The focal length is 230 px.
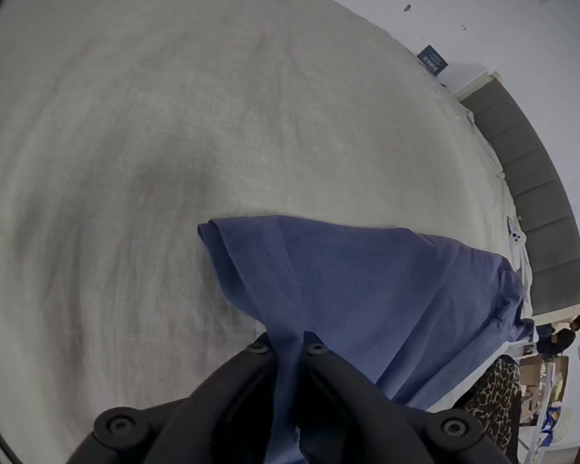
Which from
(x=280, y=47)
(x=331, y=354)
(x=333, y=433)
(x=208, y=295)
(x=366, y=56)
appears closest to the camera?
(x=333, y=433)

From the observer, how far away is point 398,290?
0.166 metres

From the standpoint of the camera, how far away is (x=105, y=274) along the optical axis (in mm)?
82

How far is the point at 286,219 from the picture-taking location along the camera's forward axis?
13.7 cm

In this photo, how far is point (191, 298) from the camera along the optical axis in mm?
99

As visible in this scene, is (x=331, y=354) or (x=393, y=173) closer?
(x=331, y=354)

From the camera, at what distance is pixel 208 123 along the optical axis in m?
0.129

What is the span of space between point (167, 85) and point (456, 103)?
1.220 m

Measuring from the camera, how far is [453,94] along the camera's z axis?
3.152 ft

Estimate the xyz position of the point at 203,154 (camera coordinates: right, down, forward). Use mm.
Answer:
(-50, -45, 123)

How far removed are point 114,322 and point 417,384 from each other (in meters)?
0.247

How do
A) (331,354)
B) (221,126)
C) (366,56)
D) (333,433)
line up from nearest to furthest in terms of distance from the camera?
(333,433) → (331,354) → (221,126) → (366,56)

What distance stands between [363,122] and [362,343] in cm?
21.4

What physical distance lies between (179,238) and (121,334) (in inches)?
2.13

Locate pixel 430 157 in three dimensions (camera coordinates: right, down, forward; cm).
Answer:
(21.7, -11.6, 30.2)

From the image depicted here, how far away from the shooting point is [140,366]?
0.077 m

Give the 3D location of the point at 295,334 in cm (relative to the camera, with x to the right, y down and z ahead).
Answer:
(0.2, 4.7, 9.9)

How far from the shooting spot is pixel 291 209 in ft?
0.464

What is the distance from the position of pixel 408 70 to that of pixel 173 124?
683 millimetres

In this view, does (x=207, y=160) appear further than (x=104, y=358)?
Yes

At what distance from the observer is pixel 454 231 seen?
27.4cm

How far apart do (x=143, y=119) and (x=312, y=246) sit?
0.131 metres
